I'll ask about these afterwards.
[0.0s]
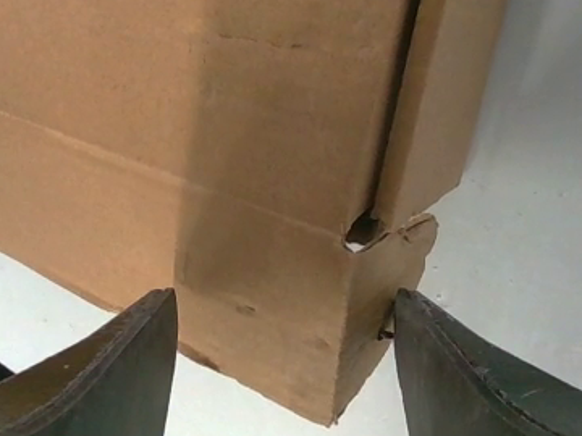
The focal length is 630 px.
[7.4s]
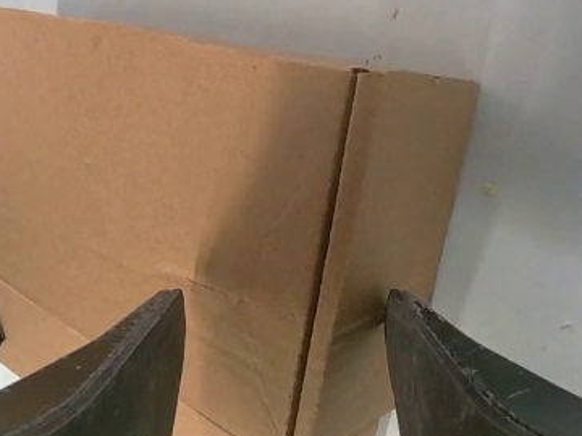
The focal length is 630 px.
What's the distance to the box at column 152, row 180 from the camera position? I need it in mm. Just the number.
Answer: 169
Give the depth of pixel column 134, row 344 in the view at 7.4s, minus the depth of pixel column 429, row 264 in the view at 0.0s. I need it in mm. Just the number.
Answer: -81
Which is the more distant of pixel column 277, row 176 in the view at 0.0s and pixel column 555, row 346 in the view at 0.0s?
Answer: pixel column 555, row 346 in the view at 0.0s
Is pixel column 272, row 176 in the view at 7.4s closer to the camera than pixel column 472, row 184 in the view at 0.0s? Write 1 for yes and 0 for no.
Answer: 1
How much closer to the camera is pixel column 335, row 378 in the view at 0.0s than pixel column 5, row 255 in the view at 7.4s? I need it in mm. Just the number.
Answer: 91
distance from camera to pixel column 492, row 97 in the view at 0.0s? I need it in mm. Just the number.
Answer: 165
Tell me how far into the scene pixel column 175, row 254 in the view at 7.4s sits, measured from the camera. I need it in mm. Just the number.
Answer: 166
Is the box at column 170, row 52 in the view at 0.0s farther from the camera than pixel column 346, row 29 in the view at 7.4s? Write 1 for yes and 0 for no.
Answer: 0
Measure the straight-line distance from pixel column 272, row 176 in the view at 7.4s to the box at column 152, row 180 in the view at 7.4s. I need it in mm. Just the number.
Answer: 42
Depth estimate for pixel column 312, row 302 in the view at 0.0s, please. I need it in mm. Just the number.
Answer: 135
